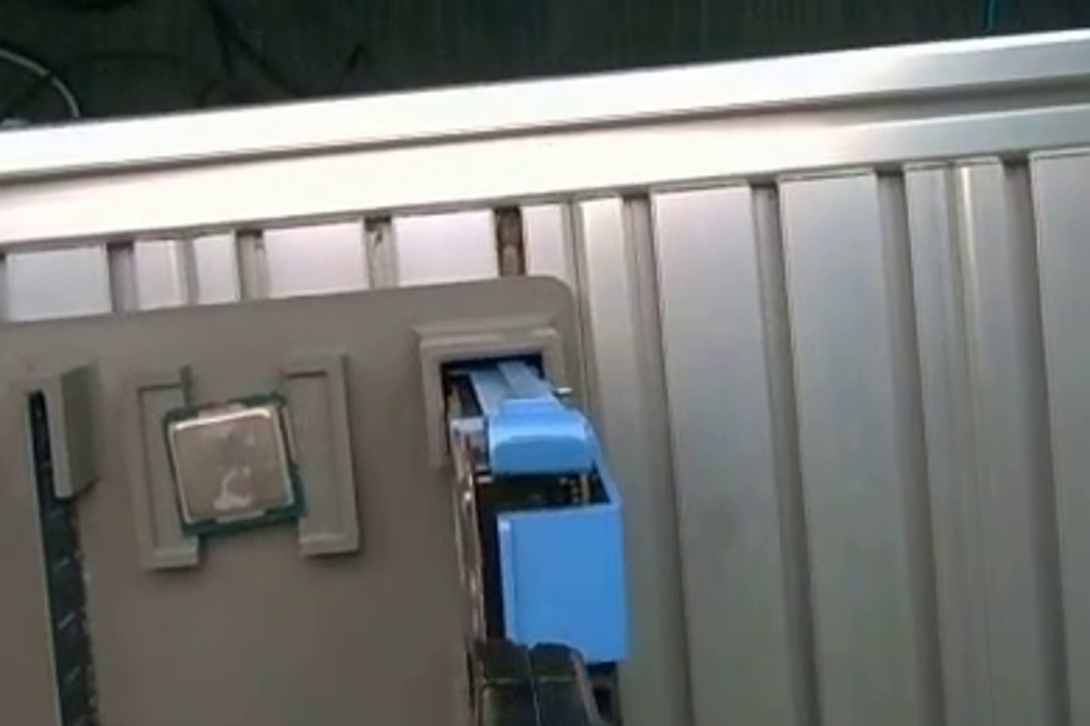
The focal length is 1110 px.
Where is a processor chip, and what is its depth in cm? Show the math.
Position in the image: (233, 470)
Edge pixels: (221, 406), (244, 529)
Size in pixels = √((244 − 221)² + (529 − 406)²) = 125 px
Actual size ≈ 3.7 cm
Distance = focal length × actual size / size in pixels = 1110 × 3.7 / 125 = 32.9 cm
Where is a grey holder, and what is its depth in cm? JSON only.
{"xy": [384, 375], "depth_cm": 33.6}
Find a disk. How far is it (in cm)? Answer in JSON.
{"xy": [538, 476], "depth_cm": 18.4}
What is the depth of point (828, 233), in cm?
34.4
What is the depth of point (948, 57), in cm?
34.1
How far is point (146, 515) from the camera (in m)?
0.325
